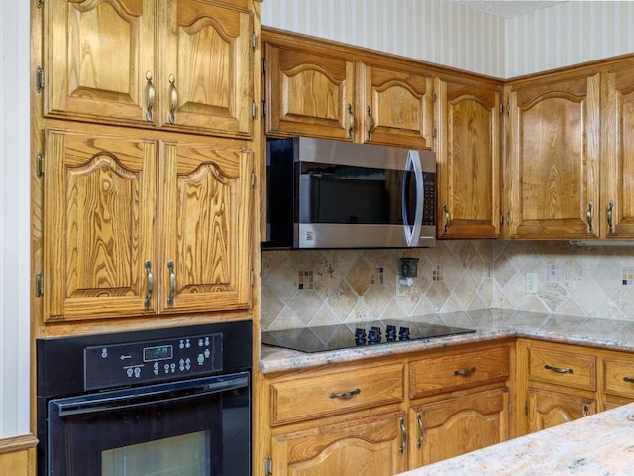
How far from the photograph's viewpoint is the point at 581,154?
320cm

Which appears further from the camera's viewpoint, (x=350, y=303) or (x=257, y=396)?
(x=350, y=303)

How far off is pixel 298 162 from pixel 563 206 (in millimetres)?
1471

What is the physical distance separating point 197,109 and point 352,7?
131 cm

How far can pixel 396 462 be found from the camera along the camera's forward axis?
267 centimetres

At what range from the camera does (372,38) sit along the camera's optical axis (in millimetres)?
3246

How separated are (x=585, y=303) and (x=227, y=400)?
218cm

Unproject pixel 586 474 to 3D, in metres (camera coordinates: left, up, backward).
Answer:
(-0.44, -0.38, -1.08)

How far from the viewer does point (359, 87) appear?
2910 millimetres

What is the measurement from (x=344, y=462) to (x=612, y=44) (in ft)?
8.00

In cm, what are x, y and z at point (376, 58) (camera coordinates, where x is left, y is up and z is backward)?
(-27, 80, -296)

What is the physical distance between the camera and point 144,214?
2.05m

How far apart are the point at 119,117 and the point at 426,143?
62.6 inches

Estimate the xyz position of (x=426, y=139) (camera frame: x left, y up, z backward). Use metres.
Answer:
(-0.52, 0.47, -3.15)

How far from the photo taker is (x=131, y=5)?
203 cm

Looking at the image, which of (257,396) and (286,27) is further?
(286,27)

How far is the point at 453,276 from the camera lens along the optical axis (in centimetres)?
374

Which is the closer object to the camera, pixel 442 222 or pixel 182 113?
pixel 182 113

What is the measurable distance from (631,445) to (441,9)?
2.82 meters

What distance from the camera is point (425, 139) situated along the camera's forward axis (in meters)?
3.14

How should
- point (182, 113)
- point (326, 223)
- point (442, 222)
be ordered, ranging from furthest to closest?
point (442, 222), point (326, 223), point (182, 113)

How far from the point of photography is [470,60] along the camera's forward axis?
3.66 metres

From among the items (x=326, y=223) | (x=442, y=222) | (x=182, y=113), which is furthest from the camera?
(x=442, y=222)
